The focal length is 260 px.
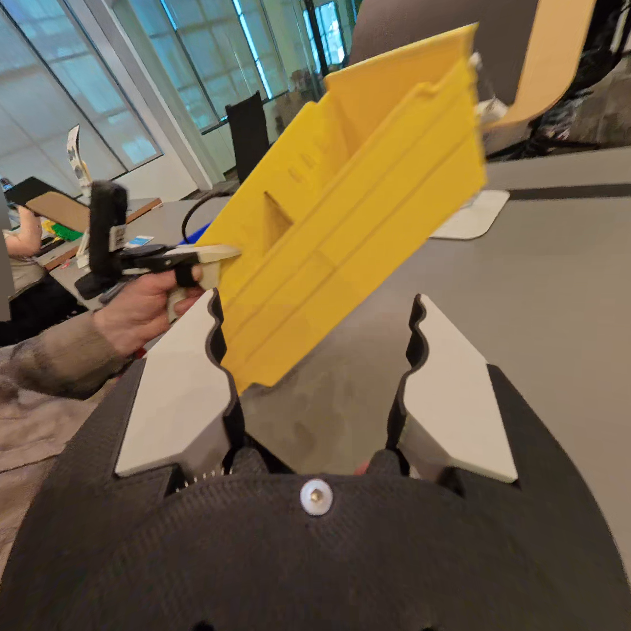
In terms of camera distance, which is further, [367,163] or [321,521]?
[367,163]

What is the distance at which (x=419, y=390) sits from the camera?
0.077 m

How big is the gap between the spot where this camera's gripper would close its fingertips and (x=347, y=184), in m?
0.072

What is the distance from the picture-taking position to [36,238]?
1.629m

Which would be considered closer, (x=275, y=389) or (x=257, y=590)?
(x=257, y=590)

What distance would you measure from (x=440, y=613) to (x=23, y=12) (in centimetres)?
607.8

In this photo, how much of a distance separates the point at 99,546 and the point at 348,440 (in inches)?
10.33

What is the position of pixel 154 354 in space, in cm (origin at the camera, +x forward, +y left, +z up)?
(8.8, 5.4, -1.3)

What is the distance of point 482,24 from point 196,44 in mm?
6281

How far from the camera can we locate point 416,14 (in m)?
0.428

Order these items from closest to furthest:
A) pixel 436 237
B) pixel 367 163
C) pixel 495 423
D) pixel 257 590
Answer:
pixel 257 590
pixel 495 423
pixel 367 163
pixel 436 237

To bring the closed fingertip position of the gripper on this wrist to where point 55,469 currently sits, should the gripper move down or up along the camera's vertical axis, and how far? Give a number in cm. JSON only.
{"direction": "down", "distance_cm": 4.8}

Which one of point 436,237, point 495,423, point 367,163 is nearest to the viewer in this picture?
point 495,423

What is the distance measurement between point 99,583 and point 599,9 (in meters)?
2.515

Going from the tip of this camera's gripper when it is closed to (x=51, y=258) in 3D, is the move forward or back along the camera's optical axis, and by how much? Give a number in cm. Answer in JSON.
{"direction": "forward", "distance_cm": 134.4}

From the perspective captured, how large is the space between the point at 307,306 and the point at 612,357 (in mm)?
298

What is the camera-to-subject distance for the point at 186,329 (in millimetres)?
100

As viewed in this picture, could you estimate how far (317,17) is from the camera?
499.3 centimetres

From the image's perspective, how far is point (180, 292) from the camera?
0.370 metres

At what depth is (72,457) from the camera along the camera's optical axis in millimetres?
59

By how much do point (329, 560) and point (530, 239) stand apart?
0.508m

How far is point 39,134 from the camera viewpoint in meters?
3.555

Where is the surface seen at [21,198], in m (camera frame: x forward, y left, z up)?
(1.148, 1.276, 0.507)

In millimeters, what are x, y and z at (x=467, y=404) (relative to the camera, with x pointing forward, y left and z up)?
(73, -42, -24)

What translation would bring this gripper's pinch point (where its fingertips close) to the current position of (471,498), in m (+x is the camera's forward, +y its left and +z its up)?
(-0.100, -0.031, -0.051)

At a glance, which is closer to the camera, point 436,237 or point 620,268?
point 620,268

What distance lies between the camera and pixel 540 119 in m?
1.524
